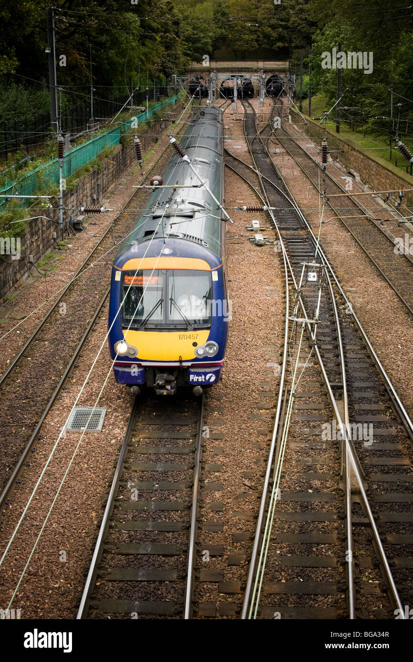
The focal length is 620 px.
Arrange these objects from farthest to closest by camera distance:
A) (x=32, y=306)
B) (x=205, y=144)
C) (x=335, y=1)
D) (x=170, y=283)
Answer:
1. (x=335, y=1)
2. (x=205, y=144)
3. (x=32, y=306)
4. (x=170, y=283)

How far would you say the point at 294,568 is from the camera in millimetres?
7914

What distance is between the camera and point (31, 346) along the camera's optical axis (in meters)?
14.1

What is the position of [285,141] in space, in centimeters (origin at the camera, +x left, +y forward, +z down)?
(-547, 4275, -1307)

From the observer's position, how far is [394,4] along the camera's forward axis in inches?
1287

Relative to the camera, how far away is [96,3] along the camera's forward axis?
1345 inches

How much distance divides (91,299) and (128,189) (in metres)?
14.5

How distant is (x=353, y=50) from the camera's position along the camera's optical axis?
1534 inches

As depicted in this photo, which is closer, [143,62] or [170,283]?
[170,283]

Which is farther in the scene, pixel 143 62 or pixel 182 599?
pixel 143 62

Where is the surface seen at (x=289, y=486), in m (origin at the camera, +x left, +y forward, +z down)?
(-1.27, 9.49, 2.38)

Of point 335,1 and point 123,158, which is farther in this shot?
point 335,1

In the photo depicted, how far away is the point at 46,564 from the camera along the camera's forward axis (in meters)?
7.87

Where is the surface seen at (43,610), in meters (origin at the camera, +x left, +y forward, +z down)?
(1.88, 7.16, 3.23)

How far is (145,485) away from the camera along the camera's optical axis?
31.0 feet

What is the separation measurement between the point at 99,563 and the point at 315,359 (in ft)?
24.2

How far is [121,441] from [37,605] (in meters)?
3.63

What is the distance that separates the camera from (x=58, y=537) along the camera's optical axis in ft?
27.3

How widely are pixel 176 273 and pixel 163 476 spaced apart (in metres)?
3.64

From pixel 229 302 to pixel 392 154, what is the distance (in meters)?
21.3

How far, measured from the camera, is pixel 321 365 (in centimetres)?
1312

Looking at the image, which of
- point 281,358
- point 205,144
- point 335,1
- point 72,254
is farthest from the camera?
point 335,1
